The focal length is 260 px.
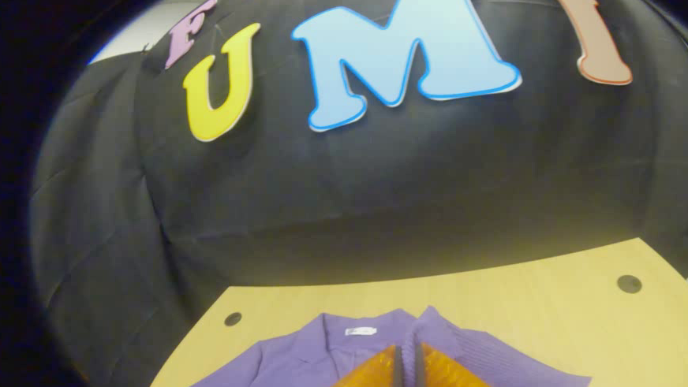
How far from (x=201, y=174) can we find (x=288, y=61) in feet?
1.237

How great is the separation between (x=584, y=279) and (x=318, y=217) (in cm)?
51.5

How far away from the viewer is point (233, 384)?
0.911 feet

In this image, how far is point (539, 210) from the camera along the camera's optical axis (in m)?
0.338

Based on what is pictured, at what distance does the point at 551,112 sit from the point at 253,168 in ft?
1.864

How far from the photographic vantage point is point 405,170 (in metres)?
0.400

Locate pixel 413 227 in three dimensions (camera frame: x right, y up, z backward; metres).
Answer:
(0.122, -0.067, -0.429)

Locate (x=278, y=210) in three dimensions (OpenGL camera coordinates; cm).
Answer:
(-14.0, -3.5, -52.7)

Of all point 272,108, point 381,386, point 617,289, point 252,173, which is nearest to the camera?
point 381,386

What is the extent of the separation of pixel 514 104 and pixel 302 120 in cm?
35.8

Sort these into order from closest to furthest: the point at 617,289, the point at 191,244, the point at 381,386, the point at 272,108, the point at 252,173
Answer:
the point at 381,386, the point at 617,289, the point at 272,108, the point at 252,173, the point at 191,244

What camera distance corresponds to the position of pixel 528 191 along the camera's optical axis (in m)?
0.335

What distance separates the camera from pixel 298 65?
428mm

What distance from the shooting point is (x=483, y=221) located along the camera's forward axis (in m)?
0.381

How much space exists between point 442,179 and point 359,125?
6.62 inches

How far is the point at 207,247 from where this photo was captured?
2.196 ft

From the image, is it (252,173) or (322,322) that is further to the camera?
(252,173)

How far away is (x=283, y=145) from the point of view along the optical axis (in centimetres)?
48.3

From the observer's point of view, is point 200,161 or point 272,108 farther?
point 200,161

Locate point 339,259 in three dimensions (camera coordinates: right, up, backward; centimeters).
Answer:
(-1.2, -15.4, -51.2)

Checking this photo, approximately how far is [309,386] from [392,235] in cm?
33.0

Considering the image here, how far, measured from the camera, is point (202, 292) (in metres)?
0.705

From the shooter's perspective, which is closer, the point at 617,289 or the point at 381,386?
the point at 381,386
